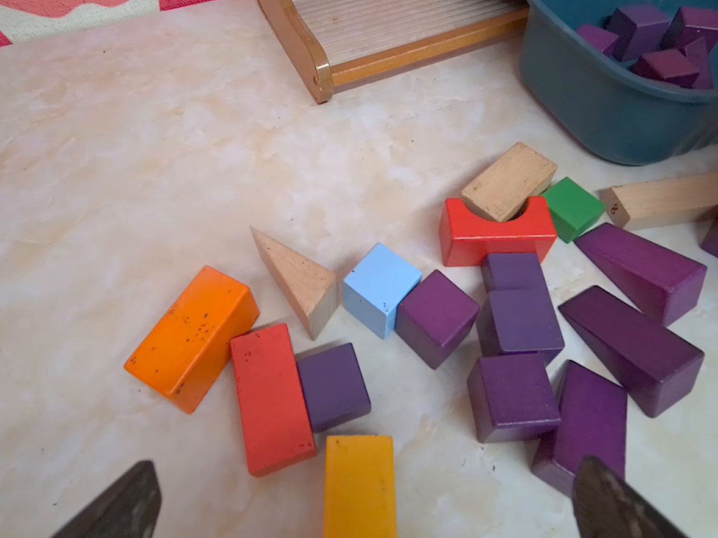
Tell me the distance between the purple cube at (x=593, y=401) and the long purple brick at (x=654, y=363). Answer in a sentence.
I get 0.034 m.
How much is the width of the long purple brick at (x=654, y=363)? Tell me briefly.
Roughly 0.032 m.
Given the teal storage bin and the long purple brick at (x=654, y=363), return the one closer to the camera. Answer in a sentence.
I'd say the long purple brick.
